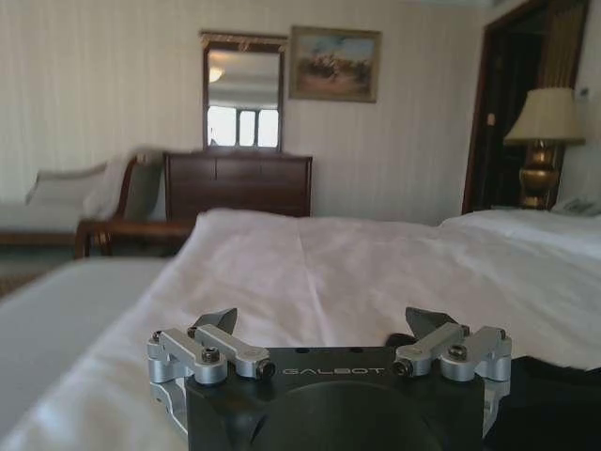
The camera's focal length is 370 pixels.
the surface at 572,213 range from camera:
1.93m.
viewer distance to the surface at 153,166:
2.86m.
lens-to-surface at 545,233 distance:
1.16m.
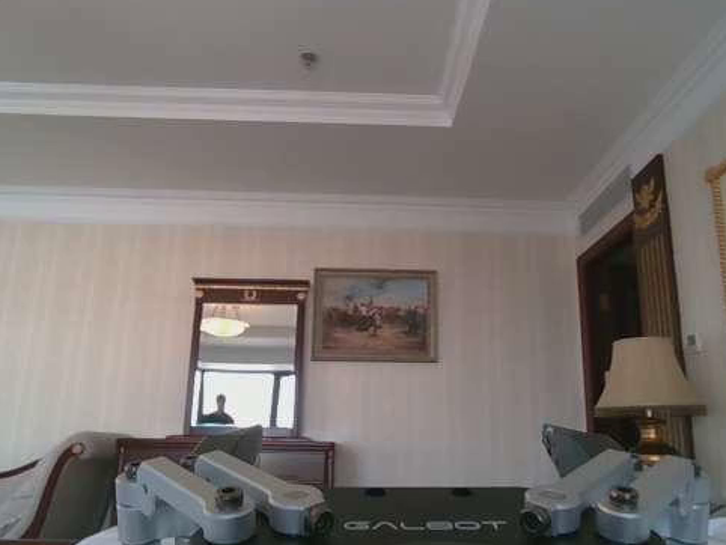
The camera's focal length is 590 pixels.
the surface at 234,71 range from camera:
2.89m.
viewer distance to the surface at 353,26:
2.58m.
lens-to-surface at 61,134 distance:
3.27m.
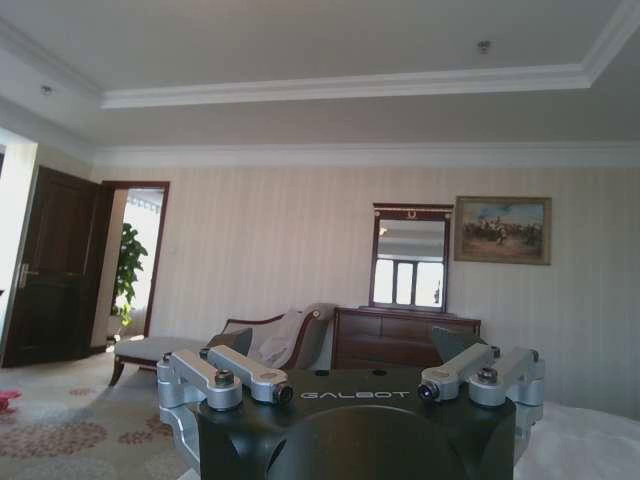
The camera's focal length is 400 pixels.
the surface at 294,315 range from camera:
3.56m.
viewer distance to the surface at 510,145:
3.56m.
lens-to-surface at 142,22 distance:
2.52m.
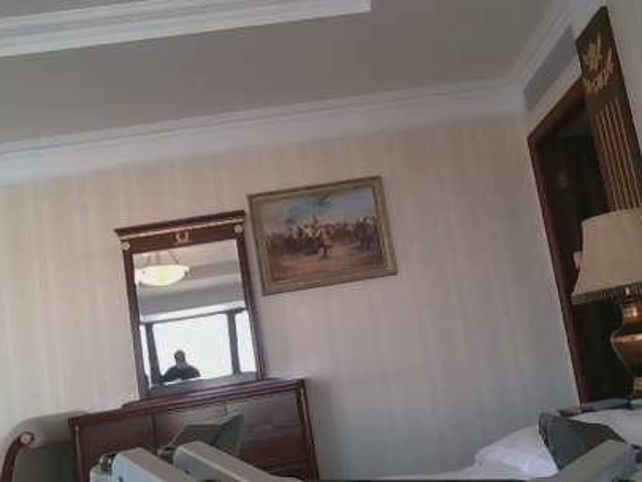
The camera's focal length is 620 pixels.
the surface at 322,153 range from camera:
3.78m.
viewer distance to the surface at 493,284:
3.61m.
lens-to-surface at 187,175 distance:
3.76m.
